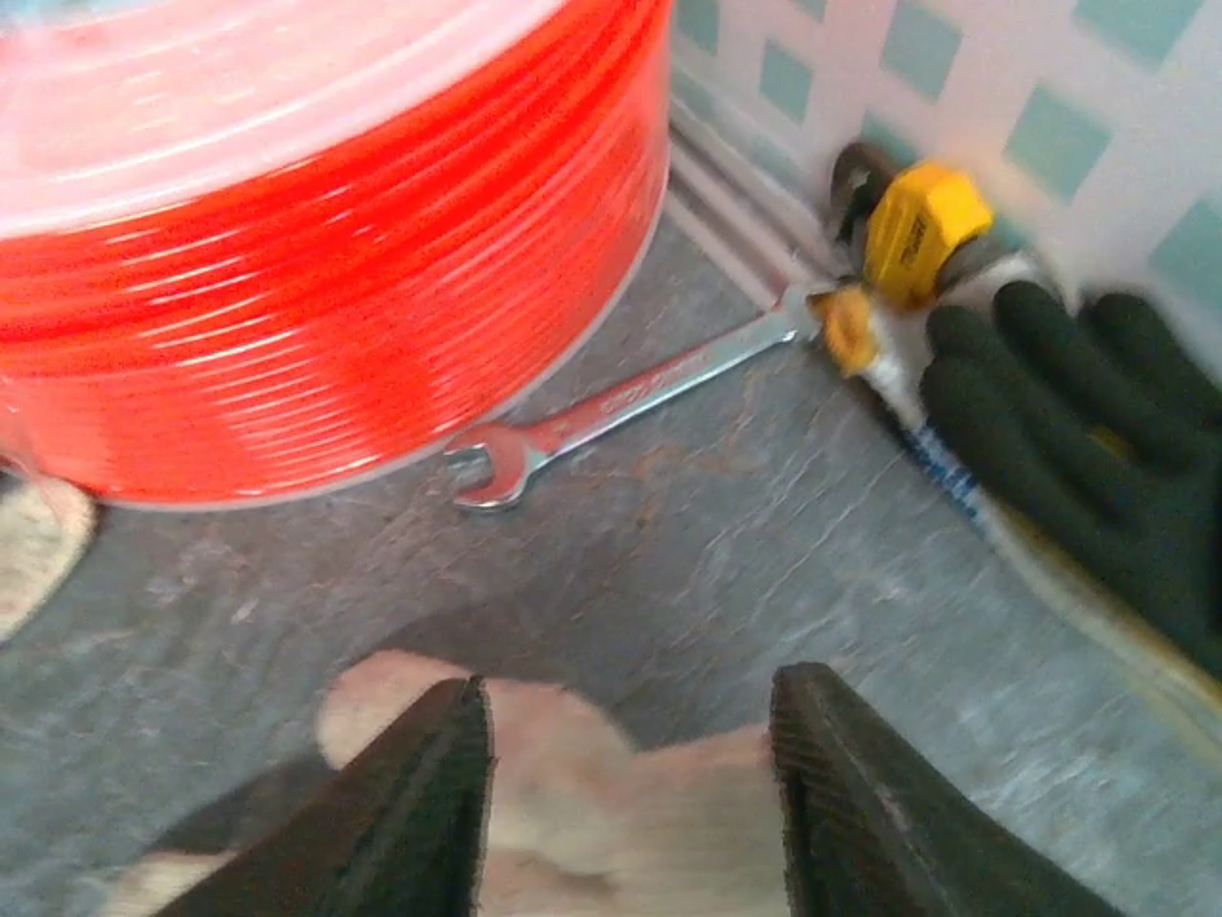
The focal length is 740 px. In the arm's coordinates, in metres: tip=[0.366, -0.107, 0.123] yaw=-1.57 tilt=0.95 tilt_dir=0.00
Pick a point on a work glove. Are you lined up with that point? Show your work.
Work glove: at (1083, 419)
Going straight down, the gripper lands at: (620, 774)
Gap right in the picture ≈ 0.140 m
Gap up in the picture ≈ 0.098 m
Picture right, in the arm's axes = (cos(yaw), sin(yaw)) = (cos(-1.57), sin(-1.57)) = (0.001, -1.000)
Picture up, in the arm's axes = (-sin(yaw), cos(yaw)) = (1.000, 0.001)
Move = gap right × picture right + gap up × picture up = 0.140 × (0.001, -1.000) + 0.098 × (1.000, 0.001) = (0.098, -0.140) m
Target = tip + move = (0.366, -0.107) + (0.098, -0.140) = (0.464, -0.247) m
Length of the move = √(0.098² + (-0.140)²) = 0.171 m
Lined up (within 0.02 m)? 0.171 ≥ 0.02, so no
